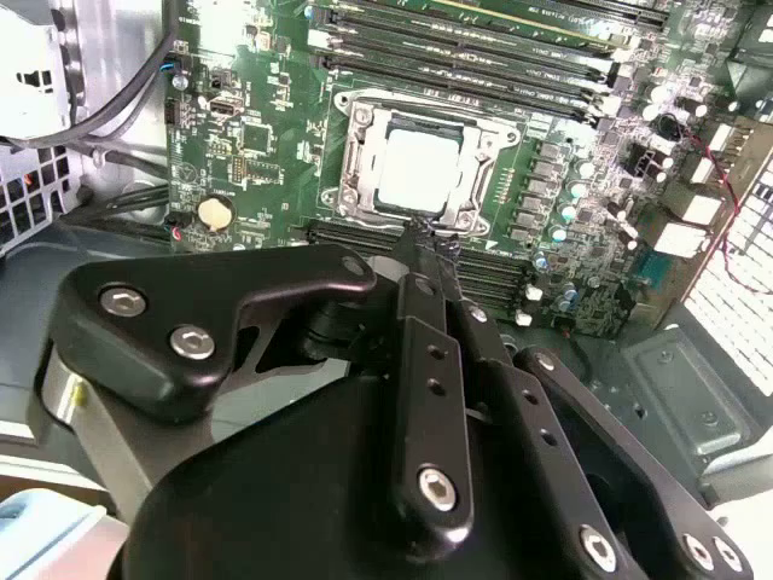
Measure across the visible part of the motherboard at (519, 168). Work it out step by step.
True size ≈ 31.6 cm
Opposite edges: (170, 168), (732, 168)
Size in pixels = 732 - 170 = 562 px
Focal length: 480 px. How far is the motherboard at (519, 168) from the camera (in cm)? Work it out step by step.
Depth = focal length * true size / size in pixels = 480 * 31.6 / 562 = 27.0 cm
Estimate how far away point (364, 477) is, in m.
0.069
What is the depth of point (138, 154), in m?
0.298
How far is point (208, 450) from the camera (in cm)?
6.5
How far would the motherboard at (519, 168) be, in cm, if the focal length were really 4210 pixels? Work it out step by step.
Depth = focal length * true size / size in pixels = 4210 * 31.6 / 562 = 236.7 cm
